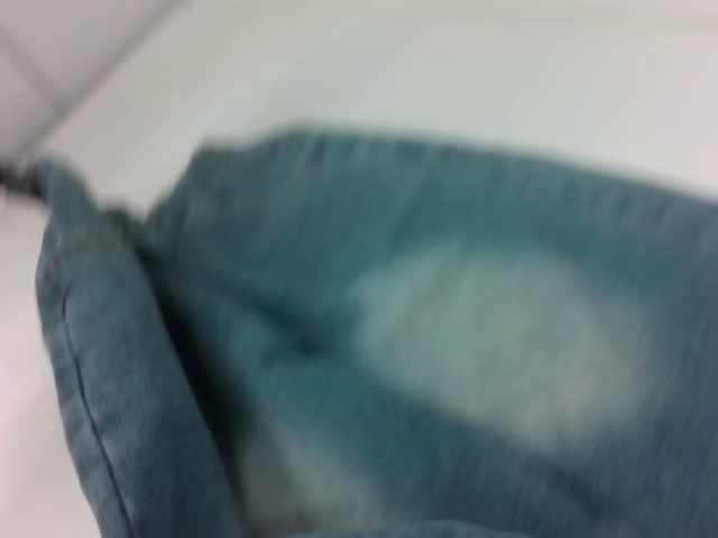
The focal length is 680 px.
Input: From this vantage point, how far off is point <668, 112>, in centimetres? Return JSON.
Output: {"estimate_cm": 39.9}
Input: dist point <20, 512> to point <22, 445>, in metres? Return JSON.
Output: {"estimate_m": 0.057}
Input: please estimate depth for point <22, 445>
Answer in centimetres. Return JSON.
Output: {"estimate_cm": 49.8}
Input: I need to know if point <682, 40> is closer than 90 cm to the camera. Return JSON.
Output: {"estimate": true}
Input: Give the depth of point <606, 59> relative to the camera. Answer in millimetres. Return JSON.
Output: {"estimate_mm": 447}
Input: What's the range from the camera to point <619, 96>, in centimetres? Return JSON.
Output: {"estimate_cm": 42.4}
